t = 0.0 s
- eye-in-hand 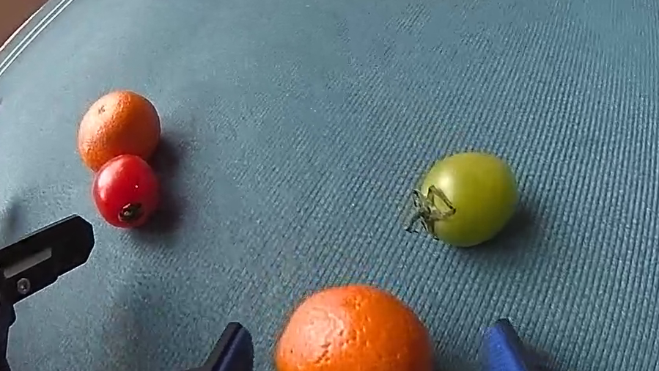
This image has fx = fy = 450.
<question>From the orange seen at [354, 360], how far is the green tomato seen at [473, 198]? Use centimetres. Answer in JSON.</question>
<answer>{"answer_cm": 5.7}</answer>
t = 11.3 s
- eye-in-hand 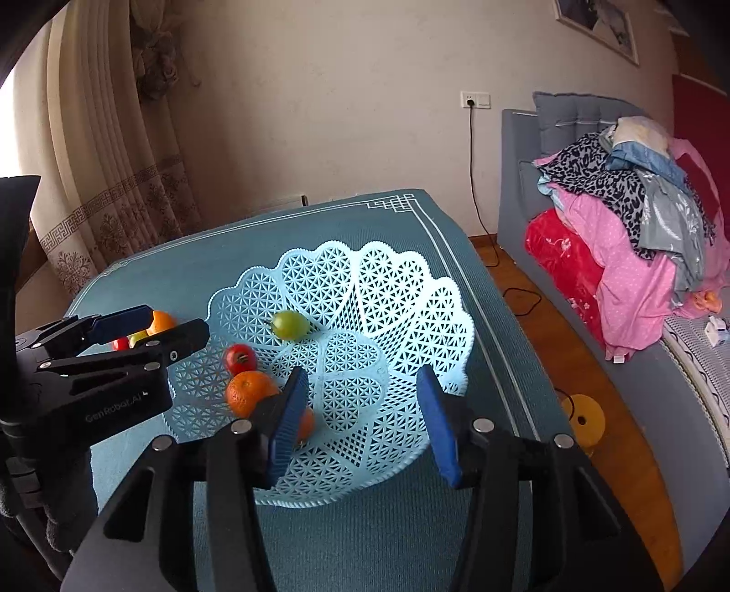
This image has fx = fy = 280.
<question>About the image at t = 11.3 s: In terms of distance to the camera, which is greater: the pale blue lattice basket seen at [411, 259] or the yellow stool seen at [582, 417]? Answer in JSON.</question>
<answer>{"answer": "yellow stool"}</answer>
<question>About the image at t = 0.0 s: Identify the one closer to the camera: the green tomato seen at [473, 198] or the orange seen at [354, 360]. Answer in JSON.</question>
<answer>{"answer": "orange"}</answer>
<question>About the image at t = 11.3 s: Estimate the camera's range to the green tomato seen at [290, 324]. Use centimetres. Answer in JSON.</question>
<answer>{"answer_cm": 22.8}</answer>
